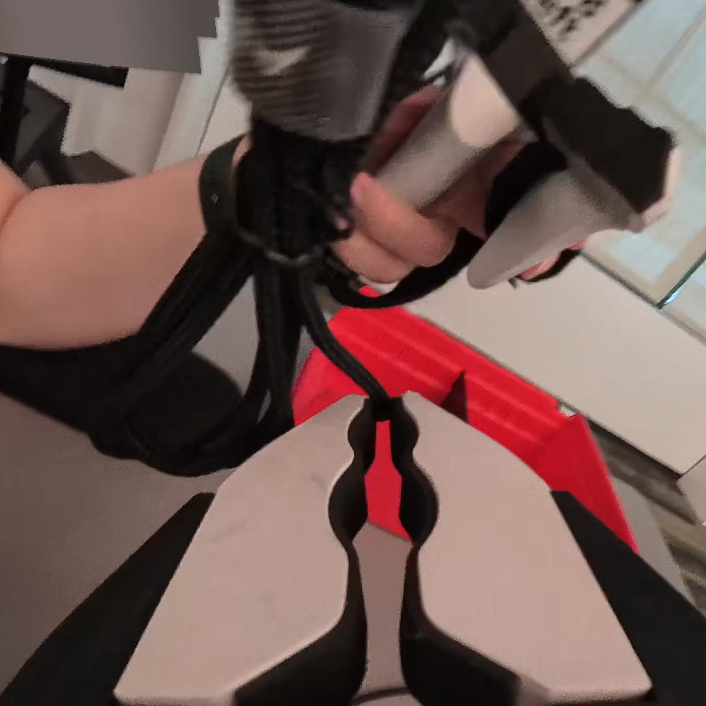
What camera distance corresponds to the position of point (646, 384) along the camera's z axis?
305.2 cm

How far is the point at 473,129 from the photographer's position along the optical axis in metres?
0.196

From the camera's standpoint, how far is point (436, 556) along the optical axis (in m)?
0.078

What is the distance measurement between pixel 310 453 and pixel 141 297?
0.892 ft

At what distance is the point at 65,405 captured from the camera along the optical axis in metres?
0.368

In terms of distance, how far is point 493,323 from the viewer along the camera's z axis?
300.9cm

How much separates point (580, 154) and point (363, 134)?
3.29 inches

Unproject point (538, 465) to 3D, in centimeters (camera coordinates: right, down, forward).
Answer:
(21.2, 13.0, 59.0)

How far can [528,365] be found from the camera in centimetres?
308.2

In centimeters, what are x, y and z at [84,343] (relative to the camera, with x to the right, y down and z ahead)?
(-17.3, -0.2, 37.7)

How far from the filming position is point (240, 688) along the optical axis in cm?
6.0

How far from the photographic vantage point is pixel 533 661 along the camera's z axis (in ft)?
0.200

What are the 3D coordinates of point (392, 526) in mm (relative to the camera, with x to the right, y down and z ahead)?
(34, 145, 429)

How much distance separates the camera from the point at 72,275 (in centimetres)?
34.5
